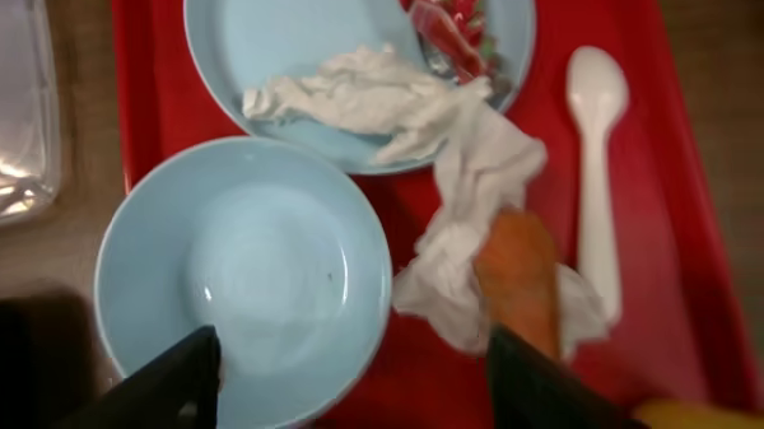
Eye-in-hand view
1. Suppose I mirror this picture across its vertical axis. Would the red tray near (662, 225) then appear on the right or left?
left
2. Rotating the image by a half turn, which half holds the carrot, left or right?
left
